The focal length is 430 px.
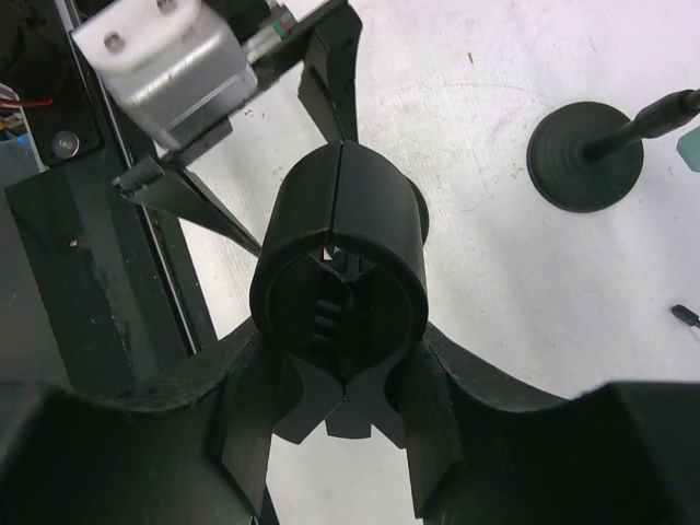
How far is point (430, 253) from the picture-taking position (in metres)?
0.44

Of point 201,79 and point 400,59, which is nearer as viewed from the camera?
point 201,79

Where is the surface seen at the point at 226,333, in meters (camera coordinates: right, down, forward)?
(-0.127, 0.076, 0.453)

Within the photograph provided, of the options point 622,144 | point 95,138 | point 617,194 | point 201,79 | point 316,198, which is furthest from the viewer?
point 95,138

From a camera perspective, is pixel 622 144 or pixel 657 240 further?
pixel 657 240

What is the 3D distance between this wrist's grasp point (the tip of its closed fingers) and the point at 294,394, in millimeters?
31

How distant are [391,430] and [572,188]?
373mm

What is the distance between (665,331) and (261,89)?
1.452ft

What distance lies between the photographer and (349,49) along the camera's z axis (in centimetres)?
21.0

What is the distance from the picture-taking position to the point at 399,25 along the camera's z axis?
0.45 metres

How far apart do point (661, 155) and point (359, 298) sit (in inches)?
17.76

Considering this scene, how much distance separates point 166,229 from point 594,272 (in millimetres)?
447

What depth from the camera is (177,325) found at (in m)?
0.46

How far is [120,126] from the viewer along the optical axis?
46.9 centimetres

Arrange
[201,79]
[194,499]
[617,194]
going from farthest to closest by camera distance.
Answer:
[617,194] → [201,79] → [194,499]

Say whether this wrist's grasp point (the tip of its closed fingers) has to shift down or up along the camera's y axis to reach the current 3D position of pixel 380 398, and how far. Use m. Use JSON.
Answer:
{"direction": "down", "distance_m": 0.022}

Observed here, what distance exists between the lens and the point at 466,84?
0.44 meters

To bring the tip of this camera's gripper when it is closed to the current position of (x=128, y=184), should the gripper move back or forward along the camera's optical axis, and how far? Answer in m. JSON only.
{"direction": "forward", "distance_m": 0.036}

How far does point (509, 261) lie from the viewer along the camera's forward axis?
1.431ft

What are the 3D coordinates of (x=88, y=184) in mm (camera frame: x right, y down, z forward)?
(-283, -83, 465)

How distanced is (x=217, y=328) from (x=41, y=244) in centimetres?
21.7

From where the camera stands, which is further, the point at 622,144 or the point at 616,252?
the point at 616,252

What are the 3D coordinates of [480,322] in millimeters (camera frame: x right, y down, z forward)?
(135, 62, 436)

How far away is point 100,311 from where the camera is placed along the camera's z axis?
460mm

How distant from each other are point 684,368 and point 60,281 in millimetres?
653

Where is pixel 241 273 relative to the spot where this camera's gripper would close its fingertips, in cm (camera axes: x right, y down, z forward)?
(-10.9, -0.5, 30.4)

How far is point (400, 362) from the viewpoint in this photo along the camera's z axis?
0.12 meters
